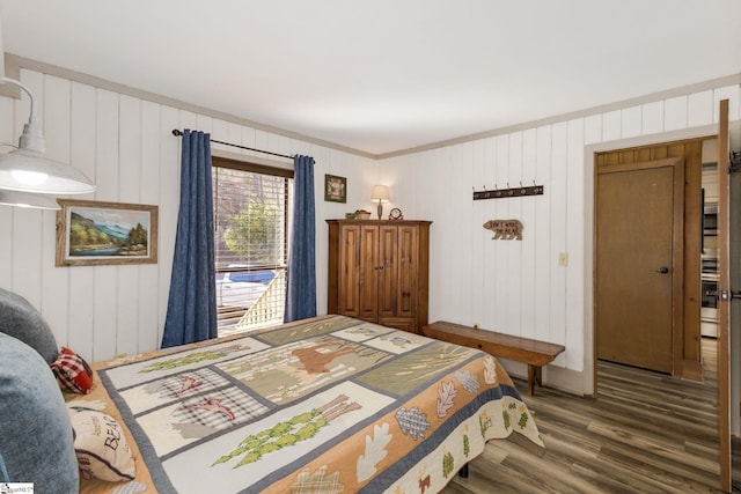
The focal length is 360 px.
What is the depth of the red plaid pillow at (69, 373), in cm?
165.6
